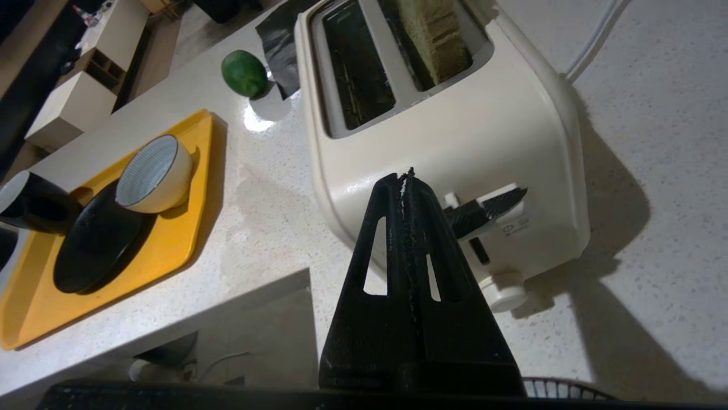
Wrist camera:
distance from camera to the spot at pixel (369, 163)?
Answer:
16.3 cm
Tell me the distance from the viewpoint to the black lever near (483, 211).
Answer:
15.6 cm
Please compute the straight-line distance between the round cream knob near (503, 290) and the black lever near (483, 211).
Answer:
8.2 cm
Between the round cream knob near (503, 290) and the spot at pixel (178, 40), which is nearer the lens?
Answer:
the round cream knob near (503, 290)
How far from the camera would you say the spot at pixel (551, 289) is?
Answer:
25.6 cm
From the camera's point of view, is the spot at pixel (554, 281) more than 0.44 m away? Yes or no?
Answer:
no
